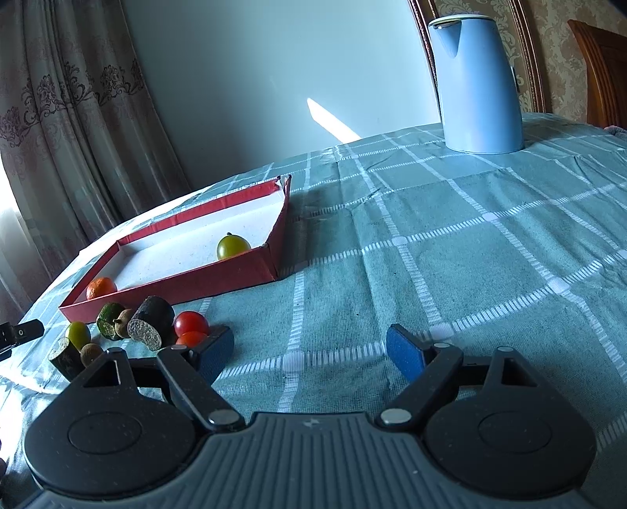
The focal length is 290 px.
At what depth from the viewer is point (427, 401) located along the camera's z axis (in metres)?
0.061

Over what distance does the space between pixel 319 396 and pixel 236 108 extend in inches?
49.09

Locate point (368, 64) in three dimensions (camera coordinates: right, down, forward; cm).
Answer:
(21.1, -70.6, 87.3)

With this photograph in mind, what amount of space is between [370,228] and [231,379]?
0.183 metres

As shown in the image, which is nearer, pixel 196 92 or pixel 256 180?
pixel 256 180

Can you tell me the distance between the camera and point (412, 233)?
24.8cm

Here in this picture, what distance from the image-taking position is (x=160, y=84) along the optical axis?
109.4 cm

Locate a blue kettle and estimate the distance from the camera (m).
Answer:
[475,84], 0.325 m

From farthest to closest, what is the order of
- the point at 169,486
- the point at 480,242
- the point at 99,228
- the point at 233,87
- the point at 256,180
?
the point at 233,87 > the point at 99,228 > the point at 256,180 > the point at 480,242 > the point at 169,486

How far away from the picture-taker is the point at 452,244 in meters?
0.217

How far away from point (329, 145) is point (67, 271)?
39.87 inches

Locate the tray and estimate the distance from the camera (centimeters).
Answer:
[183,287], 25.0 centimeters

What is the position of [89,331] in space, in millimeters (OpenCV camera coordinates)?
(-248, 80, 254)

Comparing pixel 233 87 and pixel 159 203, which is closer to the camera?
pixel 233 87

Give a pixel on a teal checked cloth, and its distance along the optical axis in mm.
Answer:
[450,243], 220 mm

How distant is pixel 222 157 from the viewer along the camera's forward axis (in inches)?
49.48

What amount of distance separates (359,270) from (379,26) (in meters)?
1.018

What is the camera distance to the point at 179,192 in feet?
4.439

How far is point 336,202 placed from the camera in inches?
13.95

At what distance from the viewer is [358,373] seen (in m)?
0.147
